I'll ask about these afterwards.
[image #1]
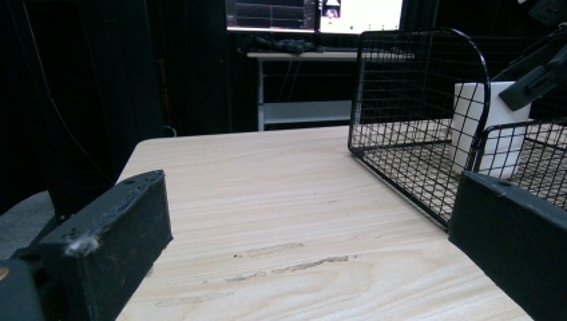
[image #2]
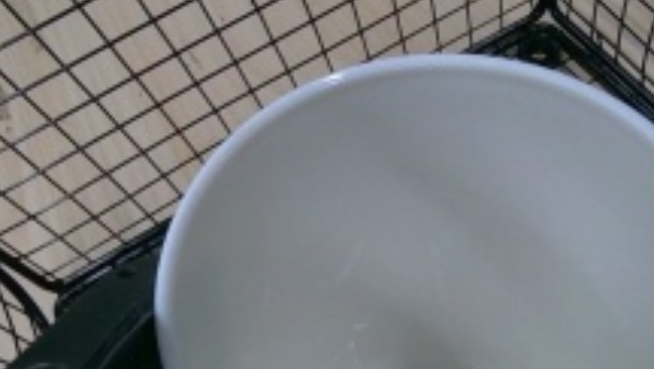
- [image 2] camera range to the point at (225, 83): 10.6 inches
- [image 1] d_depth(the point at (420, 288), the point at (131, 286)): 5.2 inches
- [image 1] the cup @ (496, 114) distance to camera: 11.4 inches
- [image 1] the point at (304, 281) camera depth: 8.1 inches
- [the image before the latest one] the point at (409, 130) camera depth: 20.9 inches
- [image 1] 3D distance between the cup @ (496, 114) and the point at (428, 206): 4.6 inches
